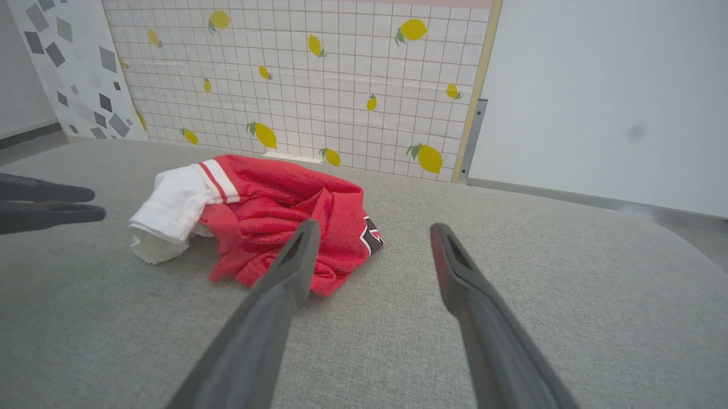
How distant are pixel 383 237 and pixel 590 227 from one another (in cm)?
26.3

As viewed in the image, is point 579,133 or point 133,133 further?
point 133,133

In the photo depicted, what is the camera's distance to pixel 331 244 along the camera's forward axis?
21.7cm

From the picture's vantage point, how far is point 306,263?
9.4 cm

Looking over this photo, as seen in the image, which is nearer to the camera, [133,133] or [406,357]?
[406,357]

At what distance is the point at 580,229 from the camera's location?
33.2cm

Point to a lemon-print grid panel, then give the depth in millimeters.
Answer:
(313, 85), 877 millimeters

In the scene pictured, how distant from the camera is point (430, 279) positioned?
24.2 centimetres

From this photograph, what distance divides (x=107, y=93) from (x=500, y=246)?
149.7 cm

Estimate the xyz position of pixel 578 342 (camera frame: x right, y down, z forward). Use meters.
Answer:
(0.159, 0.103, 0.203)

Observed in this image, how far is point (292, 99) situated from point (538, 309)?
0.90 m

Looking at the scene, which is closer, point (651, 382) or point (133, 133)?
point (651, 382)

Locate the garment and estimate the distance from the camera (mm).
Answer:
[273, 211], 231 mm

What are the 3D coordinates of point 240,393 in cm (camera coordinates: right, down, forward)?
(-2.5, 3.9, 5.5)

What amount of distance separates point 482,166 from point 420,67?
469mm

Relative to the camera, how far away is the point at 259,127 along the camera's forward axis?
1001mm

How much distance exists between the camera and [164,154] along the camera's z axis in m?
0.45

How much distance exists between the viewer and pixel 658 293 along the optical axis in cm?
25.0

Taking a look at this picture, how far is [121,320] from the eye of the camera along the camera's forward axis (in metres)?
0.20
